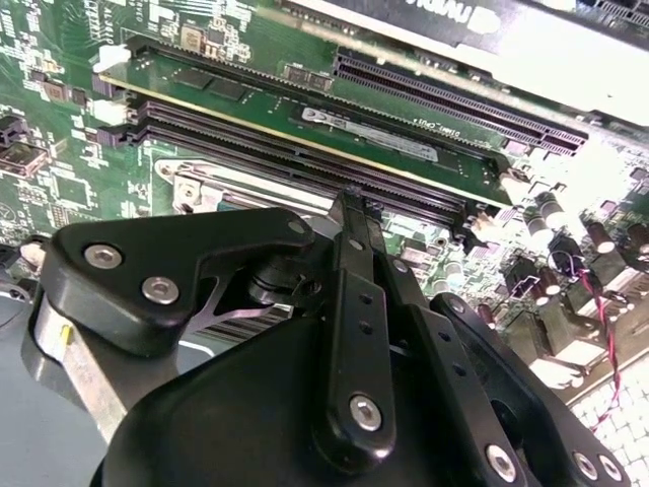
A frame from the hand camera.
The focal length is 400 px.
### What distance separates the surface at (x=225, y=102) from the camera?
Somewhere near 12.5 cm.

### is the surface at (x=525, y=419) nearer to camera compared to the surface at (x=423, y=39)
True or false?
false

### So how far away from us is the surface at (x=243, y=215) in this picture?
Close to 10.4 cm.

### Check which of the surface at (x=345, y=267) and the surface at (x=418, y=69) is farther from the camera.
The surface at (x=418, y=69) is more distant.

### Using depth, how far is the surface at (x=418, y=69) from the surface at (x=225, y=102)?
It's about 6.3 cm.

